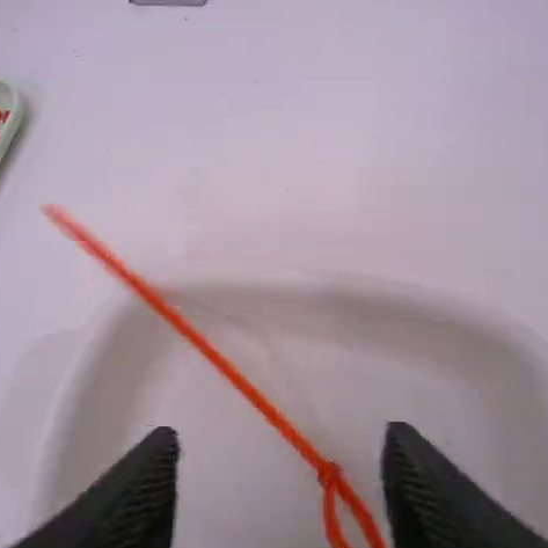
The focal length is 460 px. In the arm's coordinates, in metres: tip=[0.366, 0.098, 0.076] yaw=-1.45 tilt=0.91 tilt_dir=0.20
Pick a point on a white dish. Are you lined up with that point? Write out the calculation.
White dish: at (541, 346)
Where the gripper would land if it went straight down: (312, 476)
Offset right in the image ≈ 0.106 m
Offset up in the image ≈ 0.053 m
Image right, in the arm's axes = (cos(yaw), sin(yaw)) = (cos(-1.45), sin(-1.45)) = (0.121, -0.993)
Image up, in the arm's axes = (-sin(yaw), cos(yaw)) = (0.993, 0.121)
Move = offset right * image right + offset up * image up = 0.106 * (0.121, -0.993) + 0.053 * (0.993, 0.121) = (0.065, -0.099) m
New position = tip + move = (0.366, 0.098) + (0.065, -0.099) = (0.431, -0.001) m
Length of the move = sqrt(0.065^2 + (-0.099)^2) = 0.118 m
Lined up (within 0.02 m)? 0.118 >= 0.02, so no
